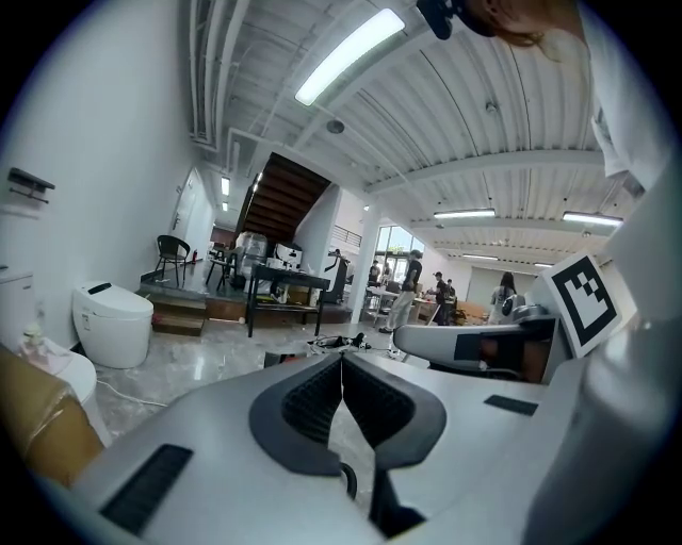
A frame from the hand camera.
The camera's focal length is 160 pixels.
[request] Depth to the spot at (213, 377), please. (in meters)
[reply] Roughly 0.906 meters from the viewpoint.
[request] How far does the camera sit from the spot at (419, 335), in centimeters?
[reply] It's about 12.5 centimeters away.
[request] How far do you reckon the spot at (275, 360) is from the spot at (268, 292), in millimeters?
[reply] I get 2256 millimeters.
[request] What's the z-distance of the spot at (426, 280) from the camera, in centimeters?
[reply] About 526.4 centimeters.
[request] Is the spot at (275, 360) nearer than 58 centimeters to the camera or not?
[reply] No
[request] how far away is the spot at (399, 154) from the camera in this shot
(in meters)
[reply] Close to 2.046 meters.
